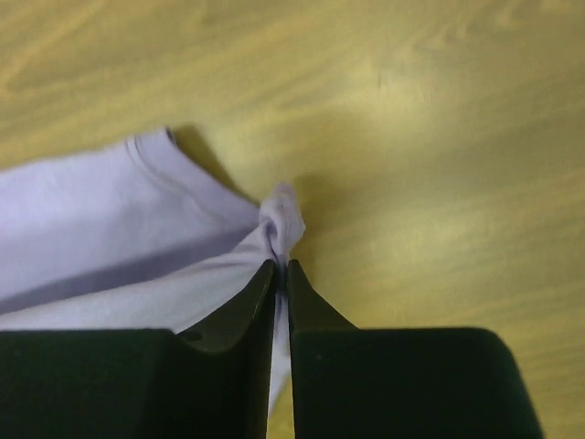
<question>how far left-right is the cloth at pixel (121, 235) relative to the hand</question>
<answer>10.7 centimeters to the left.</answer>
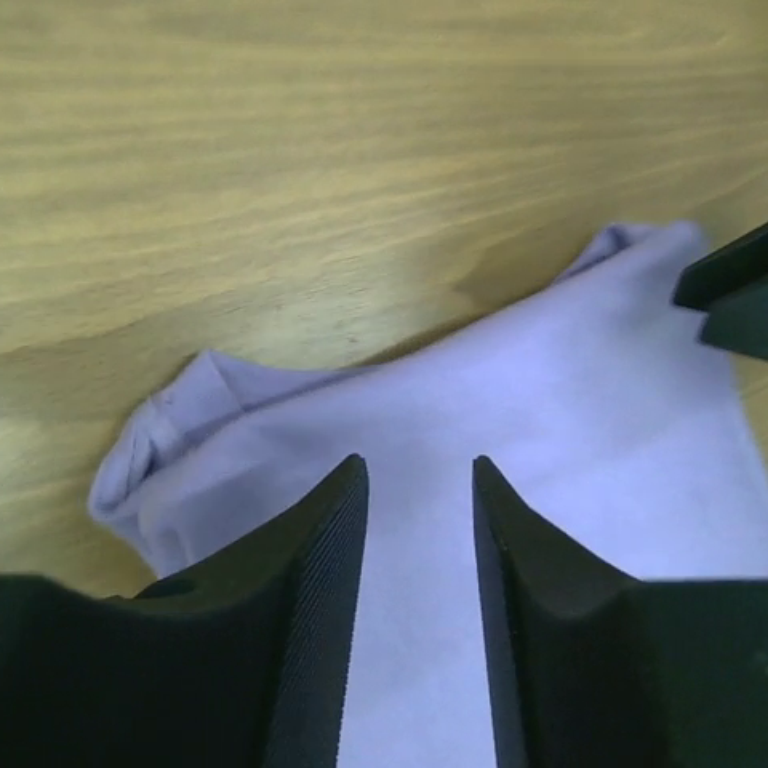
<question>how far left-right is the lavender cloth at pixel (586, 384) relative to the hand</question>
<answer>6.1 centimeters to the right.</answer>
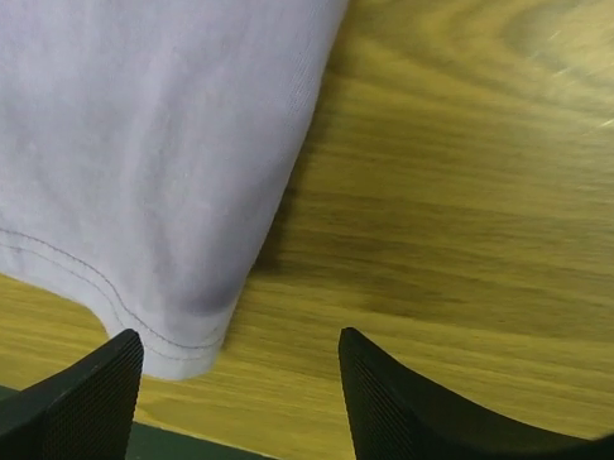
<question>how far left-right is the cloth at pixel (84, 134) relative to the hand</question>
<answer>4.4 centimeters to the left.</answer>
